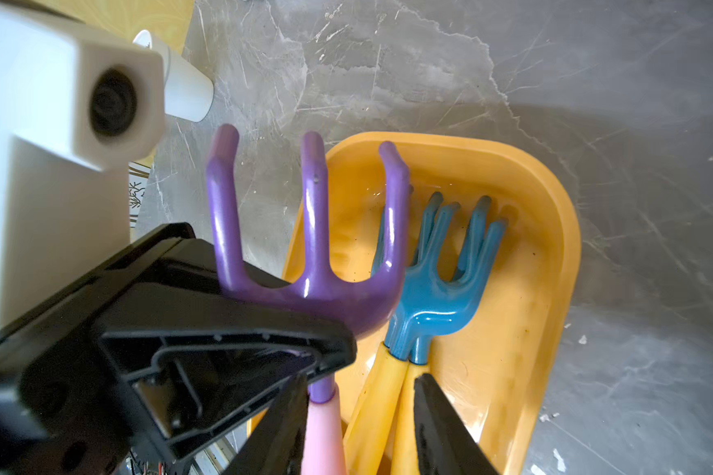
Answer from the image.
is the gripper right of the yellow handle at x=376, y=406
Answer: No
Along the direction of approach, how far does the yellow handle at x=376, y=406 lie ahead of the tips?
Answer: 2.3 inches along the approach axis.
